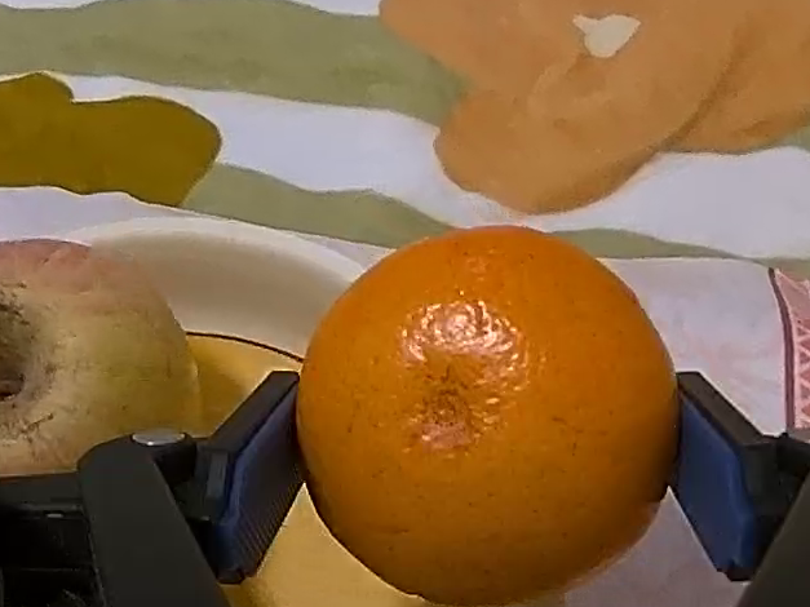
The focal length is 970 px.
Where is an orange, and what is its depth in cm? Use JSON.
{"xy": [485, 412], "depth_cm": 11.3}
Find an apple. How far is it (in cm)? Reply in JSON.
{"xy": [32, 358], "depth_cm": 17.7}
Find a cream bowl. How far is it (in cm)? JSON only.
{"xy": [259, 261], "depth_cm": 23.0}
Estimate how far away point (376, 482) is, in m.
0.12
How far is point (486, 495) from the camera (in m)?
0.11
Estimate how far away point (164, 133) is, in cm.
55.6
